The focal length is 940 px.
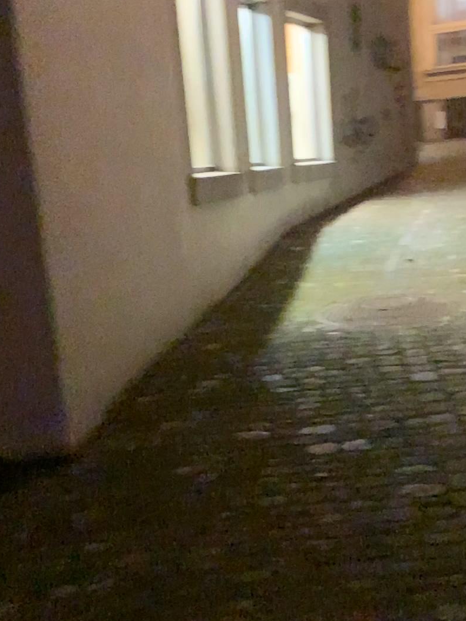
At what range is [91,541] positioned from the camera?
2573 millimetres

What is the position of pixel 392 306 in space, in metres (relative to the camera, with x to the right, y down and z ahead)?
(0.77, -0.02, 4.53)

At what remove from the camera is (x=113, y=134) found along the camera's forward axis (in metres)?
3.75

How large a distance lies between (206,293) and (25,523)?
238 cm

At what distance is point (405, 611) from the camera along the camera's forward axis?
6.67 ft

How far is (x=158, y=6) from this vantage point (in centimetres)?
432

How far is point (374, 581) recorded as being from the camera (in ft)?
7.11

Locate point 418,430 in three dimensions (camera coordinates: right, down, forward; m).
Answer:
(0.59, 0.38, 2.96)

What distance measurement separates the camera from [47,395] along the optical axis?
3.15 metres

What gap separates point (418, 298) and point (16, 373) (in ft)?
7.28

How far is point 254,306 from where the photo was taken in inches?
192

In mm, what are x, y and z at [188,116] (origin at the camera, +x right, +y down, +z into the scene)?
(-223, -983, 4829)

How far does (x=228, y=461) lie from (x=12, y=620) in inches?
36.7

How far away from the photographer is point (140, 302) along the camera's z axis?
398cm

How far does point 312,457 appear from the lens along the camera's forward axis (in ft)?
9.46
